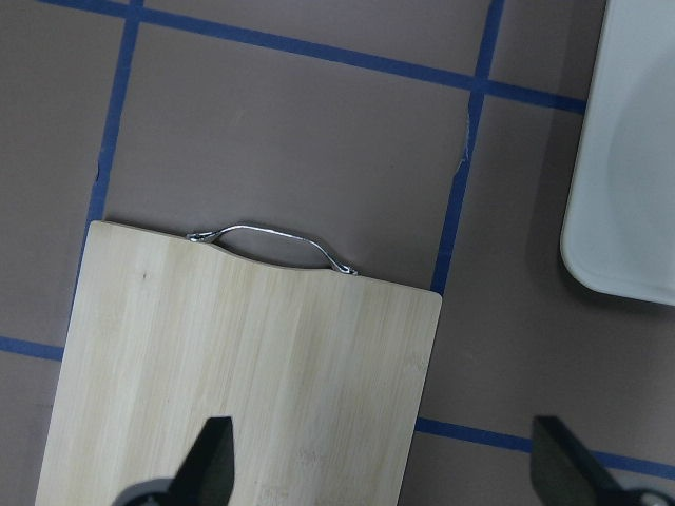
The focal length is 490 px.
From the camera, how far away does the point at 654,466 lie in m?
0.351

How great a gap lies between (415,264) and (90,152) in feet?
0.810

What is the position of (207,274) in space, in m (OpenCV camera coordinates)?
(-0.094, 0.016, 0.341)

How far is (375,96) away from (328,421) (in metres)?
0.234

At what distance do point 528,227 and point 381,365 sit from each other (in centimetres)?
14.6

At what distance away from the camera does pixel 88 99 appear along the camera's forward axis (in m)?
0.349

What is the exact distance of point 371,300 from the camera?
343 mm

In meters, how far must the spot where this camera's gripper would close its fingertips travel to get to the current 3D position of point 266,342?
0.193

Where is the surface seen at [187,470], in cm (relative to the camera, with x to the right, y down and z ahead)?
(-3.7, 5.2, 11.6)

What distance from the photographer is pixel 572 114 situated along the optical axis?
35.1cm

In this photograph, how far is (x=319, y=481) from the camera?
34.6cm

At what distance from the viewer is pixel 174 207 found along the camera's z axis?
35.0cm

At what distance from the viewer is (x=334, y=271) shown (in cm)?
34.5

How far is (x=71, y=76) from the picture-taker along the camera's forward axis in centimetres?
34.8

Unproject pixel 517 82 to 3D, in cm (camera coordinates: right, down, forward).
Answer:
(12.6, -12.2, 35.1)

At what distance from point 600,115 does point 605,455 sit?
0.808 ft

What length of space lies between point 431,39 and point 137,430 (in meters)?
0.348

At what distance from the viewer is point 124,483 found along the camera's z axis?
344mm

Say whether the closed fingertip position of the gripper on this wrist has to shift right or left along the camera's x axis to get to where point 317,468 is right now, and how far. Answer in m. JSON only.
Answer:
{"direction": "left", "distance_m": 0.029}

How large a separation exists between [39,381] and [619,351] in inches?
16.59

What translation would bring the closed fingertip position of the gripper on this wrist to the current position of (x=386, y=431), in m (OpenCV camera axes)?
(0.020, 0.069, 0.187)

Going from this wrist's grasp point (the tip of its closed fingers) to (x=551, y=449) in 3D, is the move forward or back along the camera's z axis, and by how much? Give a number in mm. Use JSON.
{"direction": "back", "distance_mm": 29}
